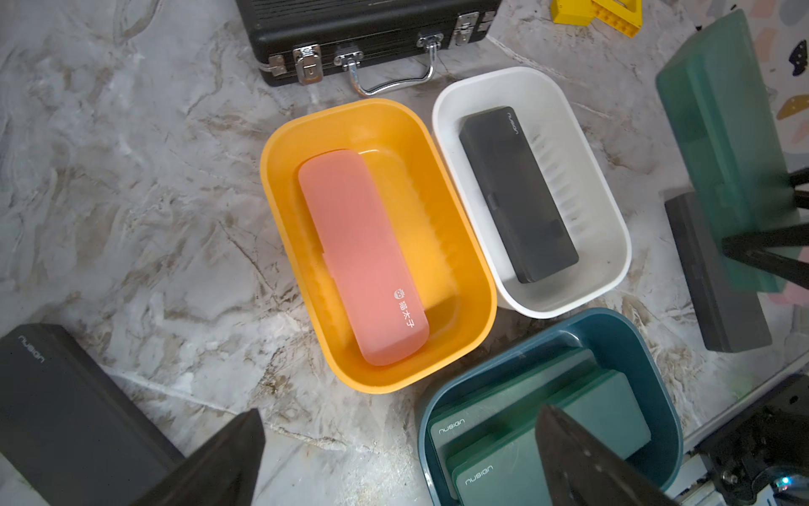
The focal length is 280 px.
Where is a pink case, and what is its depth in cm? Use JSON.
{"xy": [363, 257], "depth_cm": 29.0}
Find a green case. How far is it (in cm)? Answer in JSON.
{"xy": [462, 420], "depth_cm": 27.2}
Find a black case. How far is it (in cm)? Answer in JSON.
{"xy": [383, 27], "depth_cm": 30.7}
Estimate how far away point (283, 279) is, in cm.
29.7
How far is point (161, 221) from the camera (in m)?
0.288
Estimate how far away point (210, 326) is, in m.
0.278
